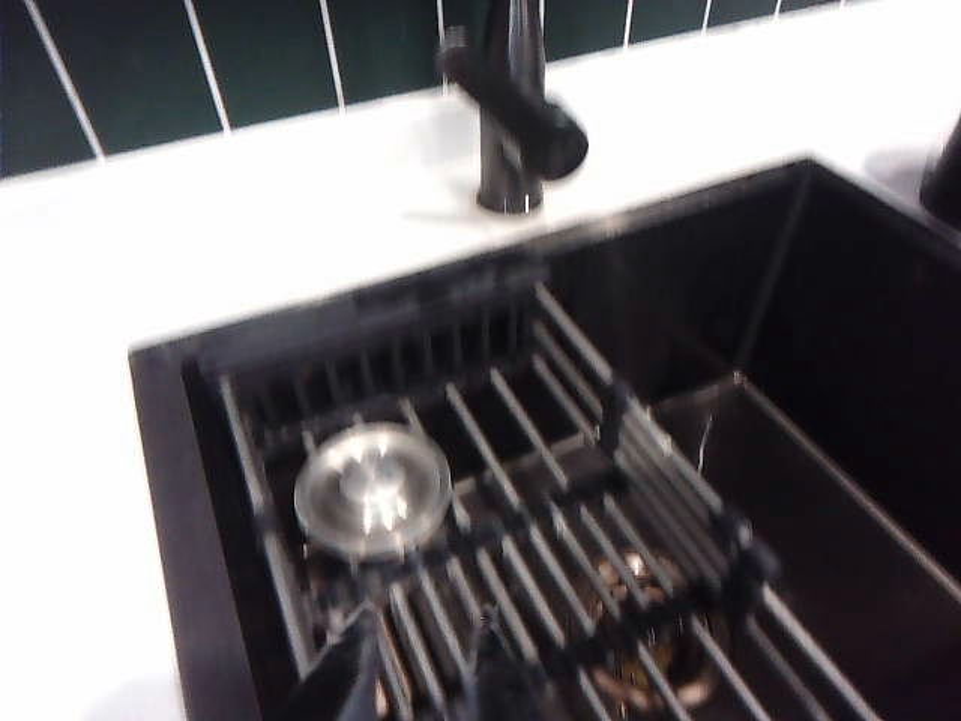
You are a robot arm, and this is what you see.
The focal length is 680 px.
- Is the round steel drain plug @ (371, 487) too wide to fit between the fingers when they open to 20 cm? Format: JSON
- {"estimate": false}
- Toward which side of the frame must the black slatted rack @ (571, 497) be moved to get to the round steel drain plug @ (371, 487)? Say left or right. Format: JSON
- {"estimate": "left"}
